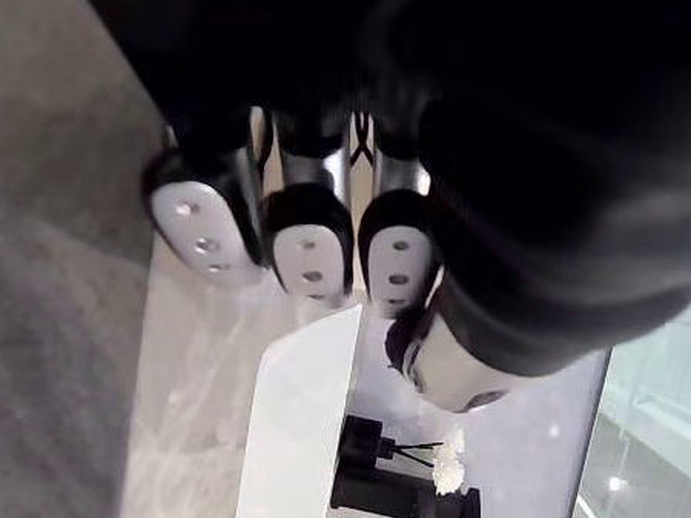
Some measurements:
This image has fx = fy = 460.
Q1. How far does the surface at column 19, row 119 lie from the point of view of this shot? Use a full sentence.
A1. As far as I can tell, the surface at column 19, row 119 is 4.2 in from the camera.

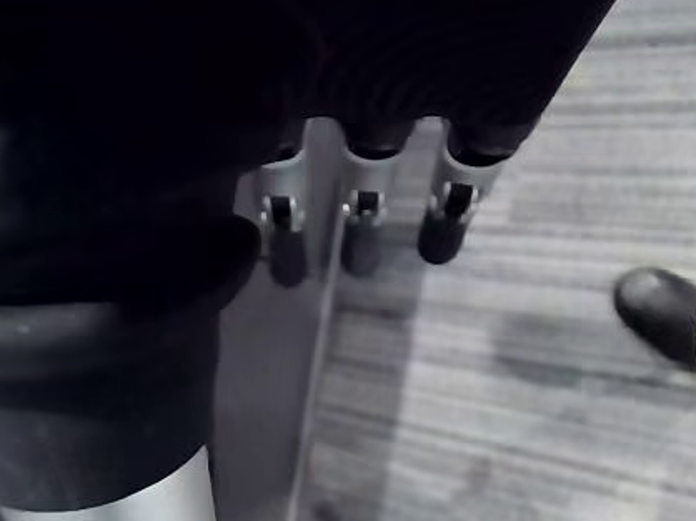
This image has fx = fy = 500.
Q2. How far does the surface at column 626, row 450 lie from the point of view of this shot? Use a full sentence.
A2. As far as I can tell, the surface at column 626, row 450 is 19.9 in from the camera.

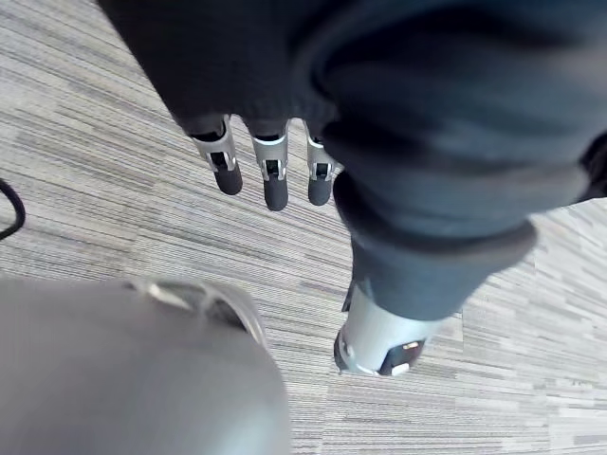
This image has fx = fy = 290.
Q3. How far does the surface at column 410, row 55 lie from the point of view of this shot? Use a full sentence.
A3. As far as I can tell, the surface at column 410, row 55 is 1.8 in from the camera.

